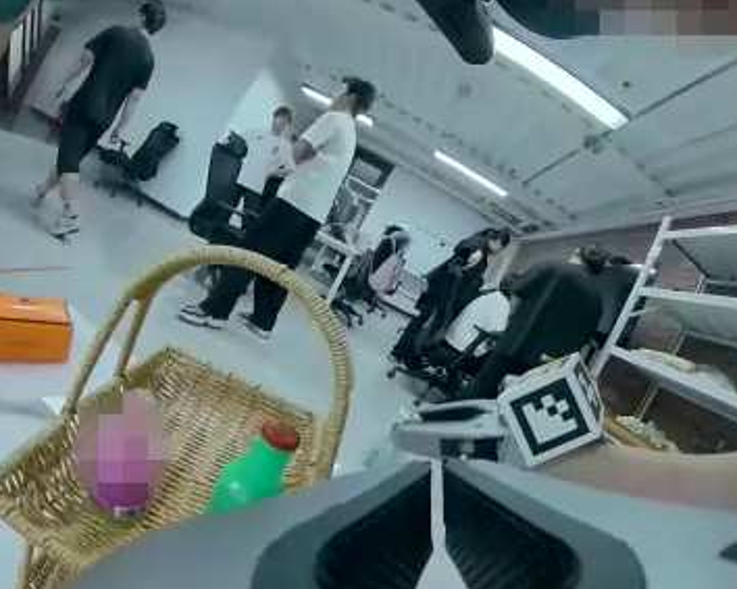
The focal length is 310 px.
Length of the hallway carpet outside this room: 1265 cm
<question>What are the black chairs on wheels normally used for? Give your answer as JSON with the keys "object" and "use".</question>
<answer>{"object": "office chair", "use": "sitting on, usually while working at a desk"}</answer>
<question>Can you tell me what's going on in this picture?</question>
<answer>A gripper is held near a wicker basket containing a green bottle and a purple item, while several people stand, walk or sit in an office-like room behind it.</answer>
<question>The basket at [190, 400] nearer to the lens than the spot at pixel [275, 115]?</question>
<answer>yes</answer>
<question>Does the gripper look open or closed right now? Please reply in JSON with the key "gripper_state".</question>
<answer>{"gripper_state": "closed"}</answer>
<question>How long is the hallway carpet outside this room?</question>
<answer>The hallway carpet is 1265 cm long.</answer>
